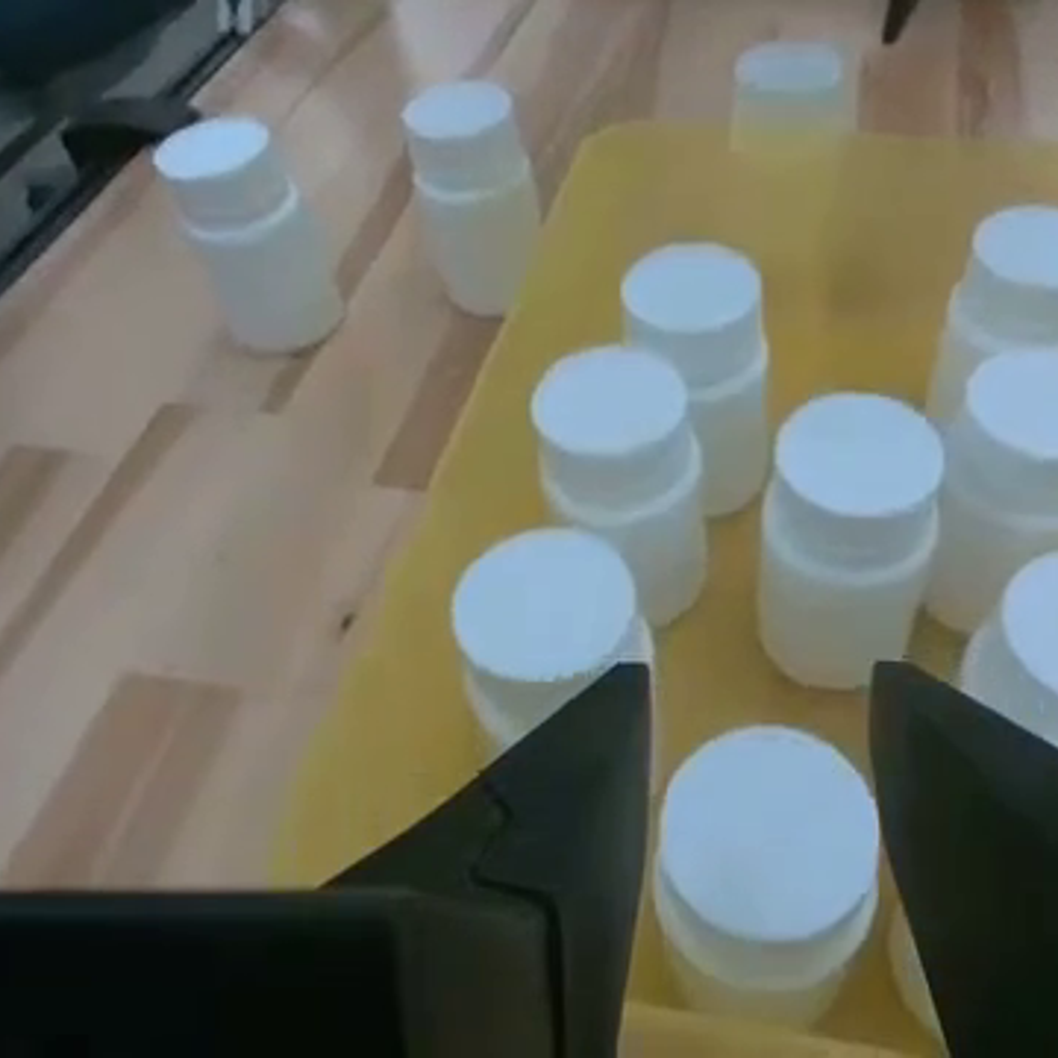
**Question:** Moving the tray at <853, 216> toward the white bottle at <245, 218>: is that a move to the left or to the right in this view?
**Answer:** left

**Question:** Is the white bottle too wide for gripper fingers that max out at 86 mm?
**Answer:** no

